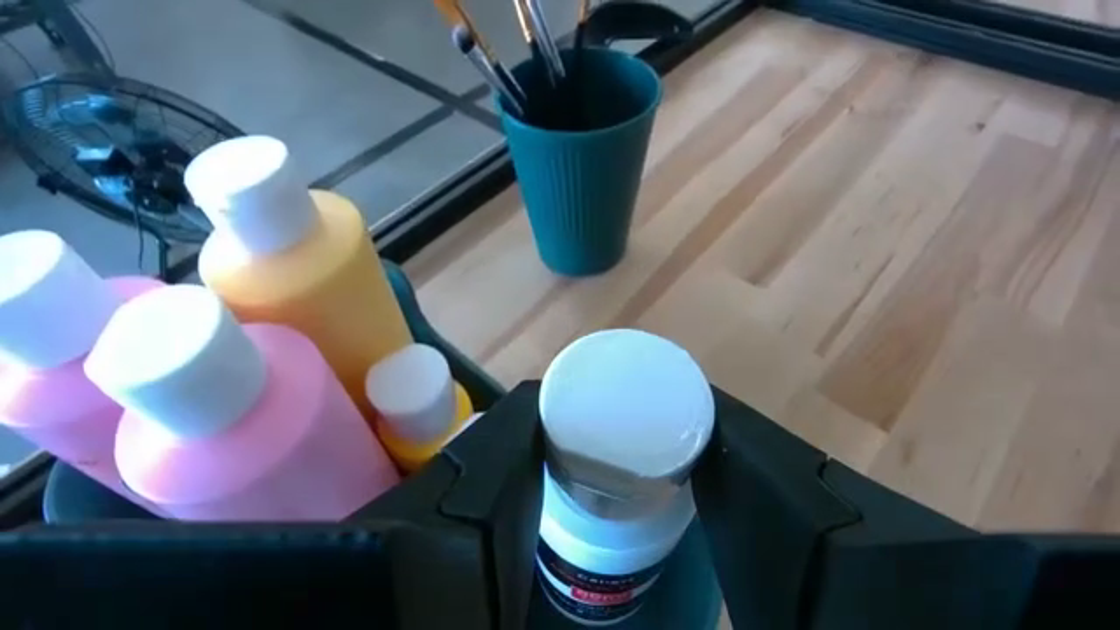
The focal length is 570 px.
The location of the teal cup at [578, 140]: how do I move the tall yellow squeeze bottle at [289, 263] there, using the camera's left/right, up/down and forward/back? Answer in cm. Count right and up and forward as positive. (8.4, 6.4, 9.5)
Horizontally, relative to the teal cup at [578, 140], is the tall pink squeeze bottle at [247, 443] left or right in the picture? left
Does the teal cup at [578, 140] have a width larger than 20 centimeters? no
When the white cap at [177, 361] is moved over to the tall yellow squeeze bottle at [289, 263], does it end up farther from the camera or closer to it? farther
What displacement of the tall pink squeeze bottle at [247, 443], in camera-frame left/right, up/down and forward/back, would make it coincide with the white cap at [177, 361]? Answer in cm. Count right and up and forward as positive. (-0.5, 1.9, -1.6)
